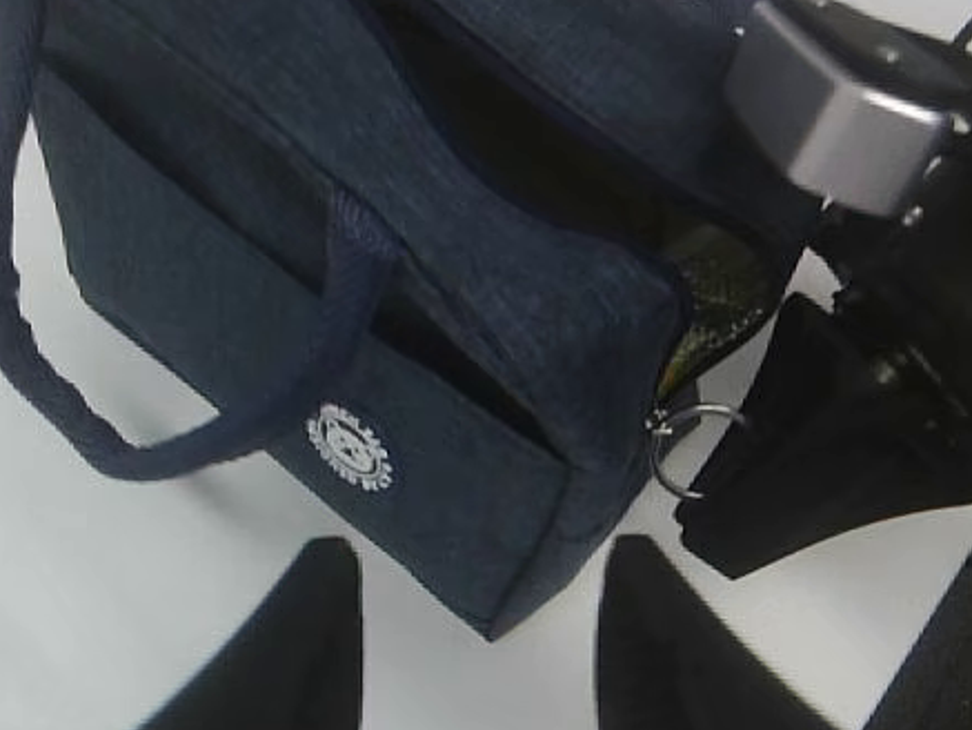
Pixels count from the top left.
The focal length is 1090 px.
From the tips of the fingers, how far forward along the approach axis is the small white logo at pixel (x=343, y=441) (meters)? 0.161 meters
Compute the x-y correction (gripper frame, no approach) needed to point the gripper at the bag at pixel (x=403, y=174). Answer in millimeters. Left by 16 millimeters, up by 22 millimeters
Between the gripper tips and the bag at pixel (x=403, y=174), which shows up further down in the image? The gripper tips
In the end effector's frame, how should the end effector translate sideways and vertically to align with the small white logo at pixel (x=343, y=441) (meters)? Left by 0.035 meters, down by 0.057 meters
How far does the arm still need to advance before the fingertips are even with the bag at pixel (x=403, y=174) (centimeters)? 13.3 centimeters
